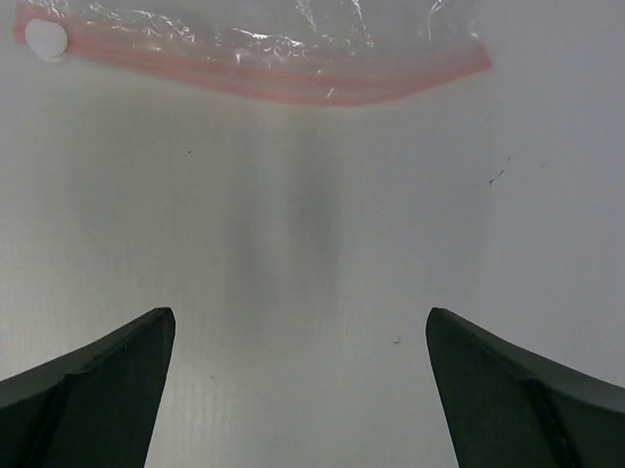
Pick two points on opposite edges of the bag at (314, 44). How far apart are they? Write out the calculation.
Actual size ~ 25.2 cm
Opposite edges: (33, 44), (481, 44)
Size in the image = 481 - 33 = 448 px
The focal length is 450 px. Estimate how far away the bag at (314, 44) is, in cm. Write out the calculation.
Distance = focal length * actual size / size in the image = 450 * 25.2 / 448 = 25.3 cm
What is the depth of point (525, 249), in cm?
30.4
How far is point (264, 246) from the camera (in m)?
0.257
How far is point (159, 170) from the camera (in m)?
0.237
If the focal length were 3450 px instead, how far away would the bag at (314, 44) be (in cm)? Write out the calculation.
Distance = focal length * actual size / size in the image = 3450 * 25.2 / 448 = 194.1 cm
